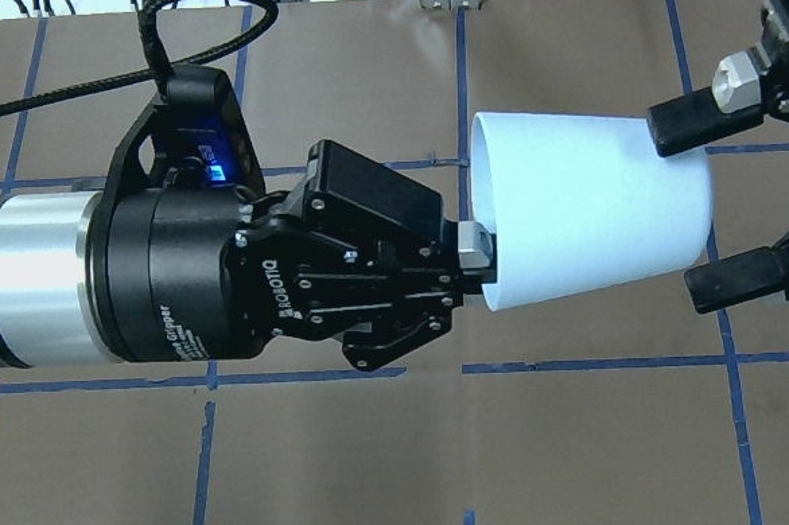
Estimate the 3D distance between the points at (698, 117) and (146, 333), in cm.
23.0
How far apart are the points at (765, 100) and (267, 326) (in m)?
0.226
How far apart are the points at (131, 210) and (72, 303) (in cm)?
4.4
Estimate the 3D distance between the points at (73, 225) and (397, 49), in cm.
74.3
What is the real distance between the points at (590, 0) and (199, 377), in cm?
60.6
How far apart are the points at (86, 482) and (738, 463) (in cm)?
58.8
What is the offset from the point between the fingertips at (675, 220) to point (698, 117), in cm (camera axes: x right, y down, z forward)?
-0.3, -2.8, -4.7
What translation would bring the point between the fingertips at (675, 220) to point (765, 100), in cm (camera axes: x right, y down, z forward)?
1.8, -3.2, -5.3
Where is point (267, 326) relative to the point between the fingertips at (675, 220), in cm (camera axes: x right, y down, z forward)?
-17.2, 4.0, 4.4
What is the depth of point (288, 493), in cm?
84.2
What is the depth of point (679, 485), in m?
0.828
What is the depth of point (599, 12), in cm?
105.3
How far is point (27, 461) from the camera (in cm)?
86.9
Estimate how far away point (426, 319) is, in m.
0.417
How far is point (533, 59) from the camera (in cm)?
103.5
